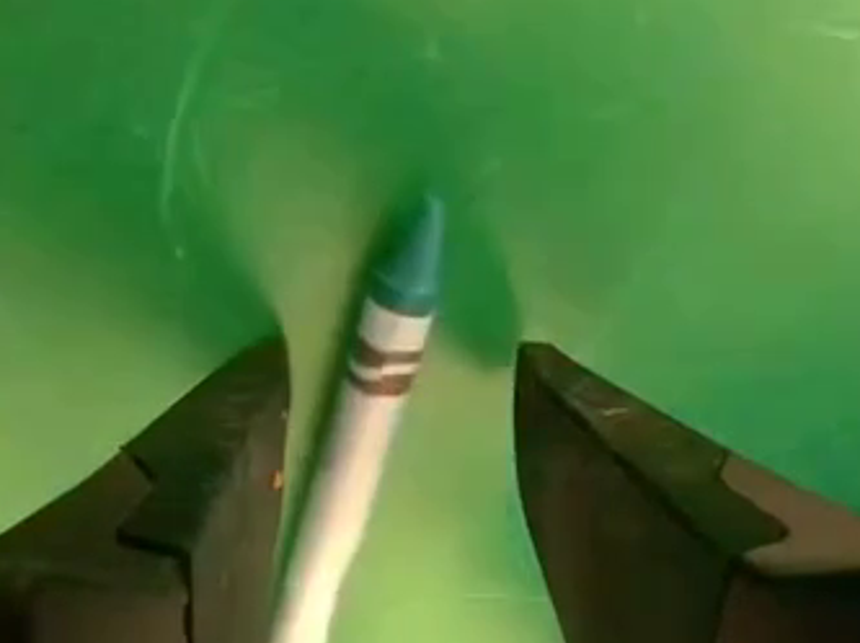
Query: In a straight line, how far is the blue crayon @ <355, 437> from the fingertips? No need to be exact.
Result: About 0.01 m
